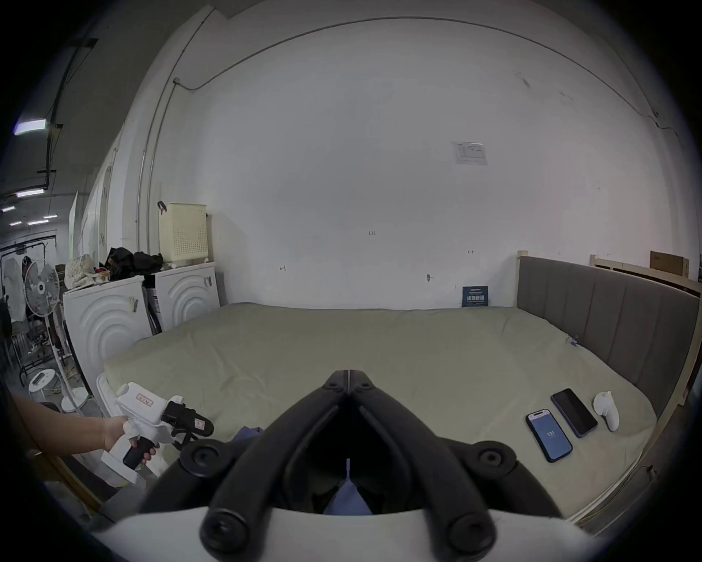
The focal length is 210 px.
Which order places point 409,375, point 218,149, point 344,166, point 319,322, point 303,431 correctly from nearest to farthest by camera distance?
point 303,431
point 409,375
point 319,322
point 344,166
point 218,149

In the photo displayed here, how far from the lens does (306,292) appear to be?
55.26 inches

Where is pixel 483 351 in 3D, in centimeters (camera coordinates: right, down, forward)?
(47.0, 24.7, 61.5)

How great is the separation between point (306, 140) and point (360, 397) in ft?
5.127

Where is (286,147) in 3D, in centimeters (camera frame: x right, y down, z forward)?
(-46.6, -96.1, 125.1)

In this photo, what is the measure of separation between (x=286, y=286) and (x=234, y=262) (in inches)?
20.64

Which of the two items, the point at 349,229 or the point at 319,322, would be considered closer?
the point at 319,322

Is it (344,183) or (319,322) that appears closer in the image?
(319,322)

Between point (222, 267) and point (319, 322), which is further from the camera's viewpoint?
point (222, 267)

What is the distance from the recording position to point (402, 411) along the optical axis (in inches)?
2.76

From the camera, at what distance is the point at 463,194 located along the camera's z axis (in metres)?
1.080

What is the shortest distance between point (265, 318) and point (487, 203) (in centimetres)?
151.0

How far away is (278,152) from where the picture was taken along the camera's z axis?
126.9 cm

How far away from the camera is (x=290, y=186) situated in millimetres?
1299

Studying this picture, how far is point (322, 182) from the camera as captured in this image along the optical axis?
4.102ft

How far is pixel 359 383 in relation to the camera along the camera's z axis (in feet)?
0.305

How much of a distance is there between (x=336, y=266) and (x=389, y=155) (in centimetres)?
79.1

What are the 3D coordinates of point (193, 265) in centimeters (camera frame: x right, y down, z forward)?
(-125.8, -12.7, 134.5)

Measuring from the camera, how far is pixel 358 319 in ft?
3.568

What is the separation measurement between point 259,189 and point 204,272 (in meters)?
0.754

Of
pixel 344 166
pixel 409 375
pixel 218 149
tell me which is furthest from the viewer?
pixel 218 149

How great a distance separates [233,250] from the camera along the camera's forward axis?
1.499 metres

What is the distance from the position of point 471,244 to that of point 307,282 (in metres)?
1.090
